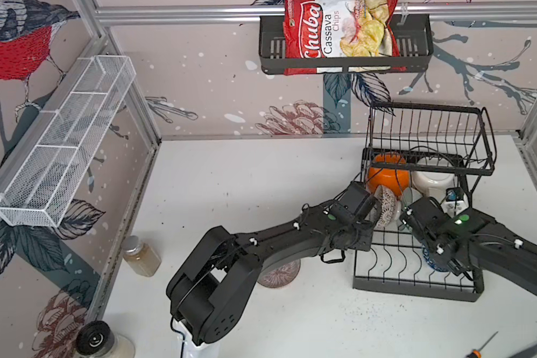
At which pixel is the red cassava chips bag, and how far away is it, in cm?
(314, 25), 88.2 cm
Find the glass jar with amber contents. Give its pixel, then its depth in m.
(139, 255), 0.882 m
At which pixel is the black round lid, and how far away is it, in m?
(94, 331), 0.742 m
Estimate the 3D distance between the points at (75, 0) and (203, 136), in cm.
49.4
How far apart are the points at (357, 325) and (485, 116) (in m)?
0.559
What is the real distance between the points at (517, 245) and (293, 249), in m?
0.321
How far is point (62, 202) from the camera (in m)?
0.697
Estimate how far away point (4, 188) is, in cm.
65.4
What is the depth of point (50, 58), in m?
0.826
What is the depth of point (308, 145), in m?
1.258
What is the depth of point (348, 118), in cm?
122.9
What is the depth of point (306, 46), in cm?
88.4
